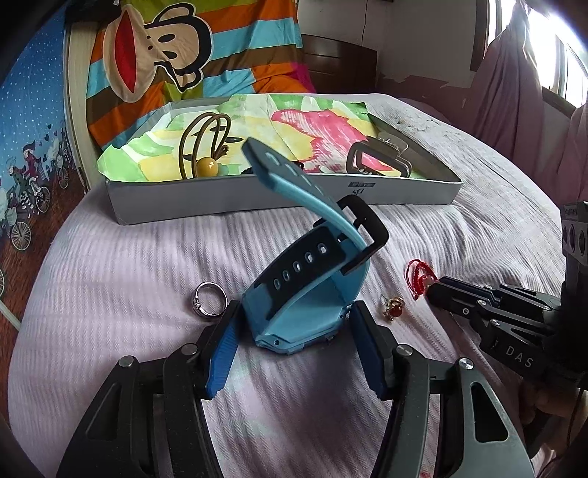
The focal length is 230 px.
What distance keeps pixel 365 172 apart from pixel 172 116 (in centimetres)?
28.3

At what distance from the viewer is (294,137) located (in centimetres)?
26.3

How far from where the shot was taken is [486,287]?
13.2cm

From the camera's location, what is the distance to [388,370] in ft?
0.218

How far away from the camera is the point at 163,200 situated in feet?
0.400

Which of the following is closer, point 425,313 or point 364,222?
point 364,222

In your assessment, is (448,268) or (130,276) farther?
(448,268)

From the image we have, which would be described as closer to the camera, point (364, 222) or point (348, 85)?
point (364, 222)

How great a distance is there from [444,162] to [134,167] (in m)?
0.409

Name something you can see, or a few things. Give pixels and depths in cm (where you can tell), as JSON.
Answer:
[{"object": "shallow grey box", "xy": [235, 199], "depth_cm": 14.1}, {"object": "red stone", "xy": [394, 307], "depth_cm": 11.5}, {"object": "yellow bead", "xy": [207, 167], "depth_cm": 14.4}, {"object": "silver ring", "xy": [210, 299]}, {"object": "striped monkey blanket", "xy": [176, 55]}, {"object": "light blue watch", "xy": [312, 294]}]

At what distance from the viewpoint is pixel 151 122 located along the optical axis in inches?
7.80

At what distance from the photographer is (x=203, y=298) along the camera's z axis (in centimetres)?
10.3

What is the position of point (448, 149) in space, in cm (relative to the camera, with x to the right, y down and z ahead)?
(28.5, -18.3, 31.9)

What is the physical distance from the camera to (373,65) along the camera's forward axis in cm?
123.8

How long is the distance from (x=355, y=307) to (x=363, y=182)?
0.313 ft

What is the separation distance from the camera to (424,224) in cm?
17.5

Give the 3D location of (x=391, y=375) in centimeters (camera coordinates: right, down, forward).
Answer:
(3.4, 4.4, 6.5)

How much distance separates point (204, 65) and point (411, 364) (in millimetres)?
1415
